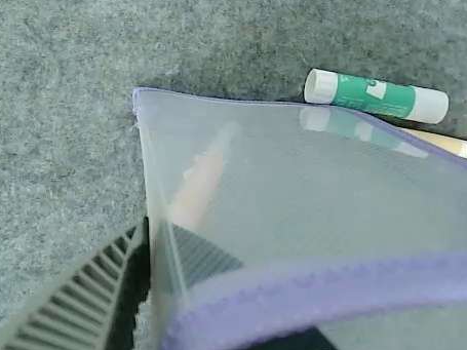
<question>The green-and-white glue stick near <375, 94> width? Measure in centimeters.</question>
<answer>2.0 centimeters</answer>
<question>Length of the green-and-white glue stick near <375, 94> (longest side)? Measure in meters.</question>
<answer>0.084 meters</answer>
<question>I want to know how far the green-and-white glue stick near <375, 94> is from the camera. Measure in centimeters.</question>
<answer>26.9 centimeters</answer>
